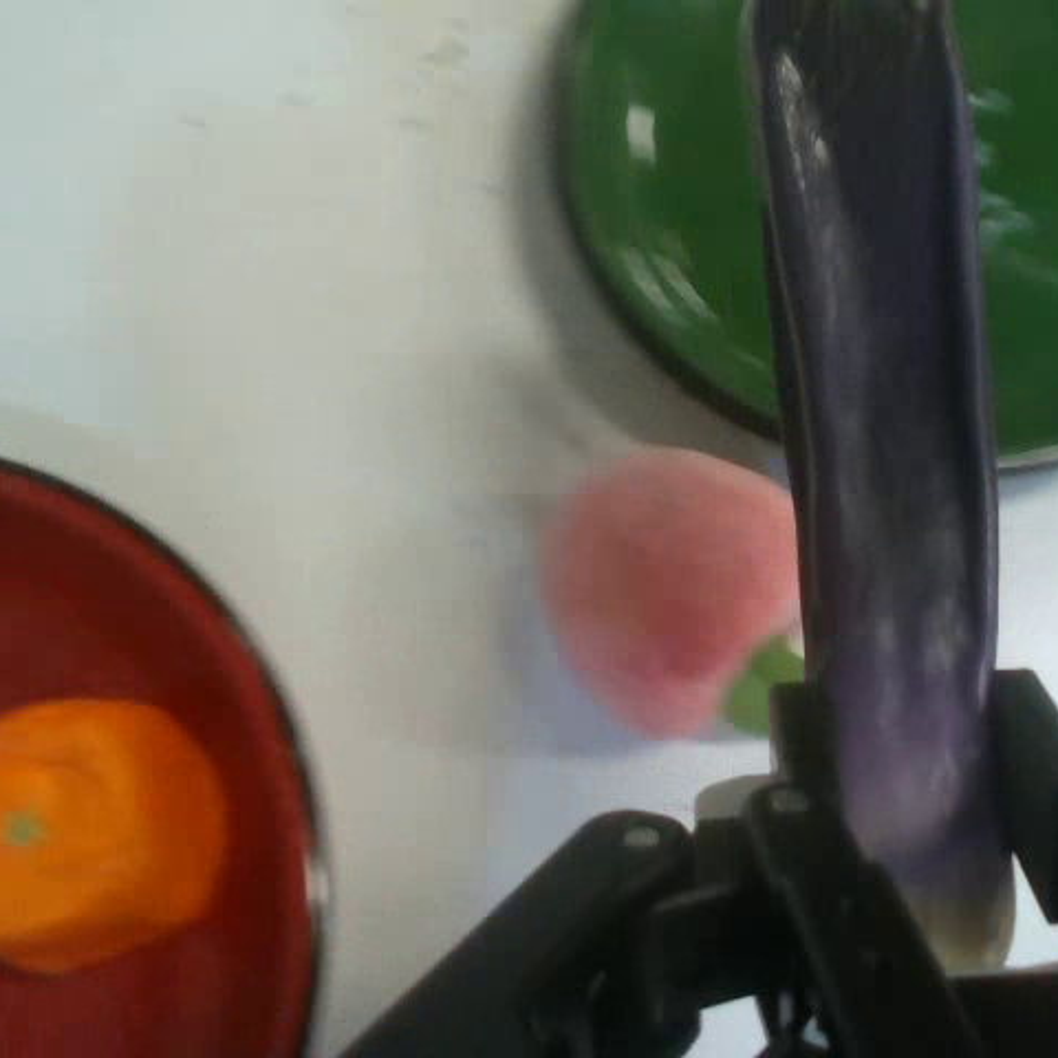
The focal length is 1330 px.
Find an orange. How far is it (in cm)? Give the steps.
Pixel: (80, 832)
Edges: (93, 699), (93, 964)
Size in the image = 964 - 699 = 265 px
Actual size ≈ 6.3 cm
Distance from the camera = focal length · actual size / size in the image = 1330 · 6.3 / 265 = 31.6 cm
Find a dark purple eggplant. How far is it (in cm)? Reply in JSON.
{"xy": [887, 439], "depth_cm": 17.5}
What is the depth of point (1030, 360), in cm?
39.6
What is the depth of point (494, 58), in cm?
41.8
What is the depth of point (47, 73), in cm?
40.4
